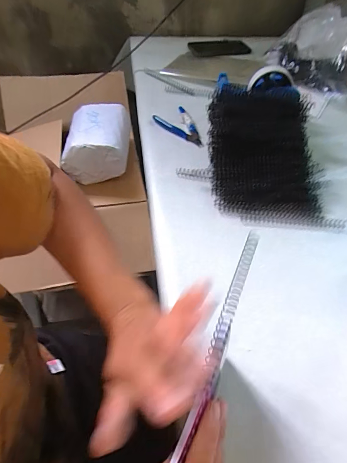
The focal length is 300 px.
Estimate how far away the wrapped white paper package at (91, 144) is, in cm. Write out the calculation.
Opposite edges: (95, 104), (95, 183)
Real size across the view ≈ 17.2 cm
Apparent size = 183 − 104 = 79 px
Depth = focal length × real size / apparent size = 300 × 17.2 / 79 = 65.3 cm
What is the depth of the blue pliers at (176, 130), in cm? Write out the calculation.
Opposite edges: (152, 116), (202, 144)
Real size across the view ≈ 11.2 cm
Apparent size = √((202 − 152)² + (144 − 116)²) = 57 px
Depth = focal length × real size / apparent size = 300 × 11.2 / 57 = 58.9 cm
